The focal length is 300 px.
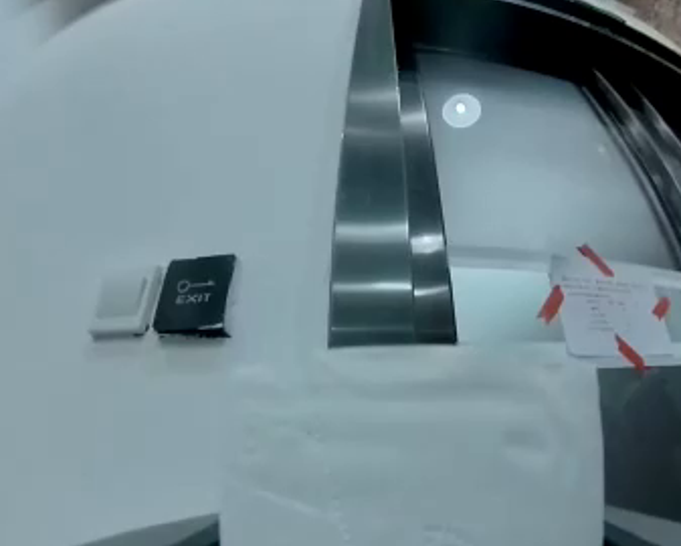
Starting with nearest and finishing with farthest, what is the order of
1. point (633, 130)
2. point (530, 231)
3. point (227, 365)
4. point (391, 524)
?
point (391, 524) → point (227, 365) → point (530, 231) → point (633, 130)

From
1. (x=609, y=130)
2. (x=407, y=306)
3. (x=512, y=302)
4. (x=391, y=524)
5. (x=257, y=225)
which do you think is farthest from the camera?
(x=609, y=130)

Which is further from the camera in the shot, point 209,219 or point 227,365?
point 209,219

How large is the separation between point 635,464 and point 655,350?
247mm

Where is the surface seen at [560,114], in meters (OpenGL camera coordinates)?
(0.666, 0.563, -0.828)

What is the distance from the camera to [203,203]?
1.351 feet

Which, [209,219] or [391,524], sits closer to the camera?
[391,524]

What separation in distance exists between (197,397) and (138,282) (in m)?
0.16

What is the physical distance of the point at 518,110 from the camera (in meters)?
0.82

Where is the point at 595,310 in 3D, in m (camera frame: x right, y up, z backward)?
(0.489, -0.045, -0.467)

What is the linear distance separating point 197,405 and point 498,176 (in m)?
0.73

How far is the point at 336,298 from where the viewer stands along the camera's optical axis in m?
0.27

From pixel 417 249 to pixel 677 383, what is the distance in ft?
2.04

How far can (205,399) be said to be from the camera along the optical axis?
0.28m

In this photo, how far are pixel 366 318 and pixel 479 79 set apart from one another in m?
1.05

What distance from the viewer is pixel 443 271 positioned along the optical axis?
52.4 cm

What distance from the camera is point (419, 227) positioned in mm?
578

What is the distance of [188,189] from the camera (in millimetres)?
430

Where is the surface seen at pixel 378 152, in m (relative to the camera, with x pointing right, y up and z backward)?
(0.042, 0.144, -0.369)

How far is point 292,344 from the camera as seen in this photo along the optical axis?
11.89 inches

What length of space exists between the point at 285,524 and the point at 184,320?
0.971ft

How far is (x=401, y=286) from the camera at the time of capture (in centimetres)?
27.0

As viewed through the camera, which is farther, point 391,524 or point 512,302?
point 512,302
